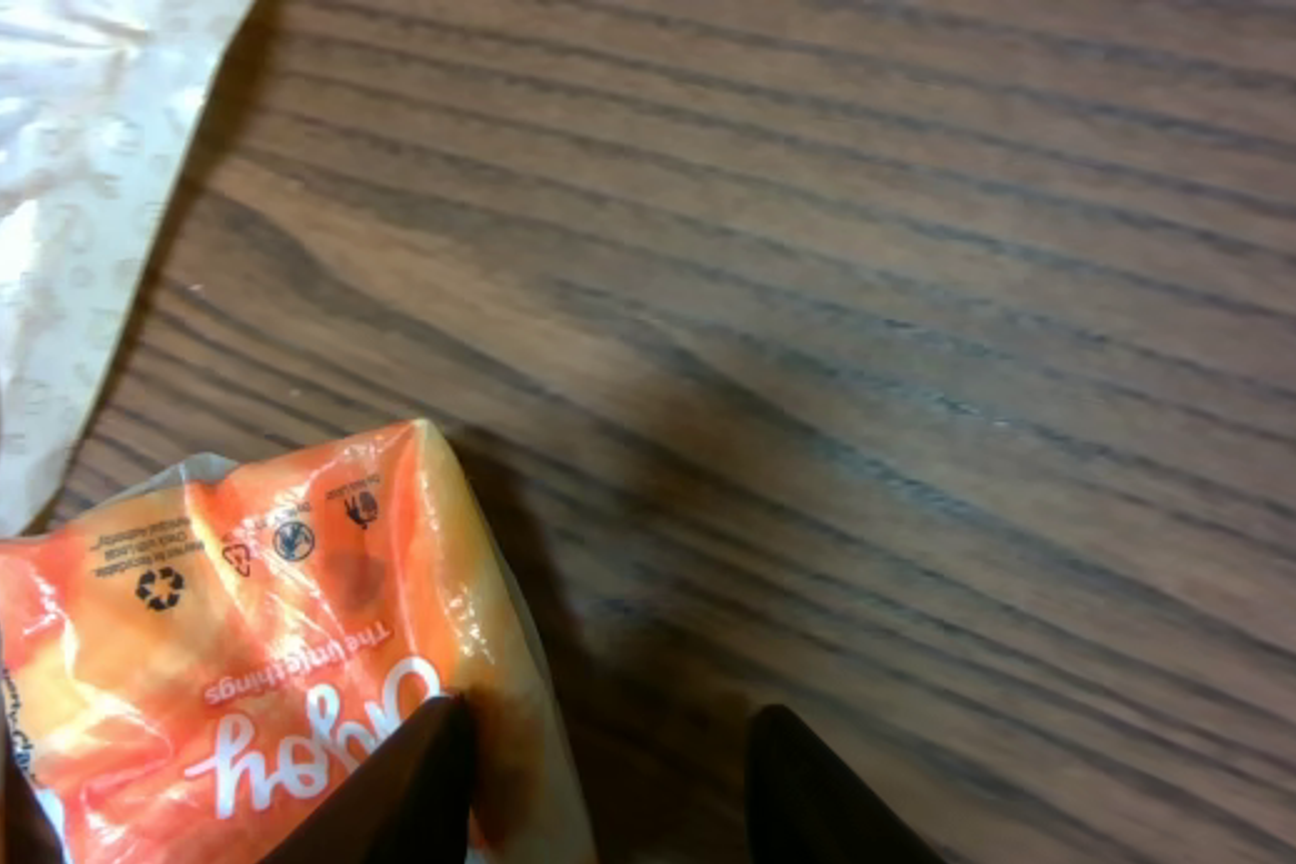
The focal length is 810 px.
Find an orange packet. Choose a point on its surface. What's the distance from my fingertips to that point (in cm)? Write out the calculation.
Where the fingertips would meet: at (615, 743), depth ≈ 9.5 cm
Orange packet: at (250, 610), depth ≈ 9.7 cm
Forward = object depth − fingertip depth = 9.7 − 9.5 = 0.2 cm
Right of the fingertips ≈ -4.4 cm
Down from the fingertips ≈ -1.5 cm
Straight-line distance = √(forward² + right² + down²) = √(0.2² + (-4.4)² + (-1.5)²) = 4.7 cm
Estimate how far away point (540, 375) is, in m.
0.115
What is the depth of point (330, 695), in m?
0.096
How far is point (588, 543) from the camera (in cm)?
11.2
